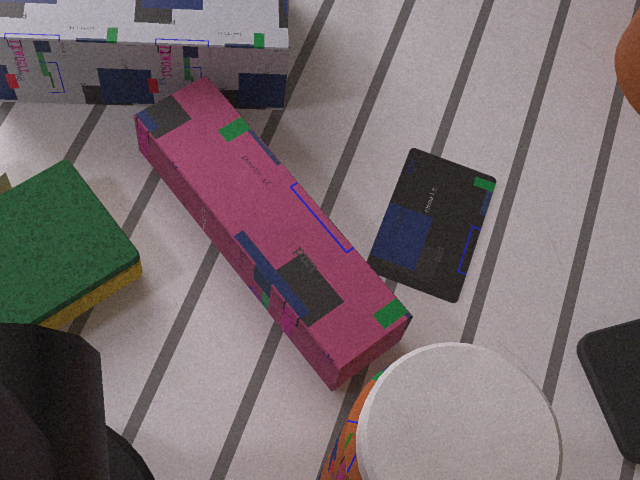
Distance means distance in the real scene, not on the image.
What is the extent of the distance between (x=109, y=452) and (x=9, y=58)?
0.219 meters

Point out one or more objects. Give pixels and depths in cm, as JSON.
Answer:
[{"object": "card", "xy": [432, 225], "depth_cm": 49.6}]

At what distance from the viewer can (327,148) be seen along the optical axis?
1.682ft

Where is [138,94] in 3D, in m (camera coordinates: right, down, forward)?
(-0.104, -0.083, 0.502)

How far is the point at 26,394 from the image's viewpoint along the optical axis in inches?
10.85

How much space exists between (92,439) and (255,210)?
7.09 inches

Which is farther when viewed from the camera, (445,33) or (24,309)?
(445,33)

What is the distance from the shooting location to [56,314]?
434mm

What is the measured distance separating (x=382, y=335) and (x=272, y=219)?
0.082 metres

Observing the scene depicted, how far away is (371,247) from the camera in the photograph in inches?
19.17

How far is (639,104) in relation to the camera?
542 mm

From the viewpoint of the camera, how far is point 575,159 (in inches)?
20.74

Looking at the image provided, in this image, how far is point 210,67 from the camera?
0.481 metres

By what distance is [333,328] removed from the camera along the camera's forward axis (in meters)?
0.425

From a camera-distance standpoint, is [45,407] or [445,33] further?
[445,33]

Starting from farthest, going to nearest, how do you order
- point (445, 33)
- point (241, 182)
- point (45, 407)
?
point (445, 33) → point (241, 182) → point (45, 407)

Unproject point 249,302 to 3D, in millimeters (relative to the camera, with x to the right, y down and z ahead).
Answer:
(-37, 33, 465)

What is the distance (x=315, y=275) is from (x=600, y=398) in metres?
0.162
